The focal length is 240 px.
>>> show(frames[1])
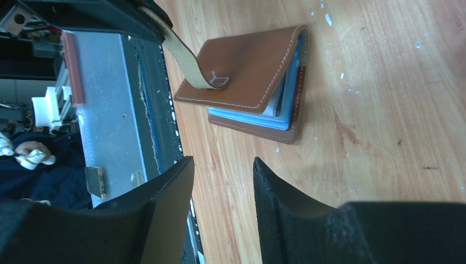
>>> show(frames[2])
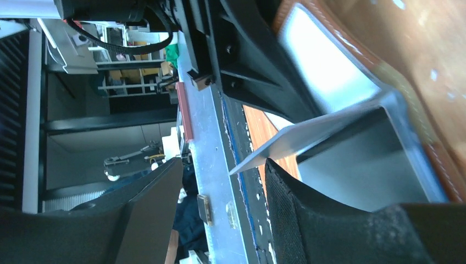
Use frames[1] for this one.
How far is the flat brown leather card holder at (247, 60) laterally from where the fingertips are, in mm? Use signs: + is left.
-18
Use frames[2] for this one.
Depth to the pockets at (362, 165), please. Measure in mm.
122
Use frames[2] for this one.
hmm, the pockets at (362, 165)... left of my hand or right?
right
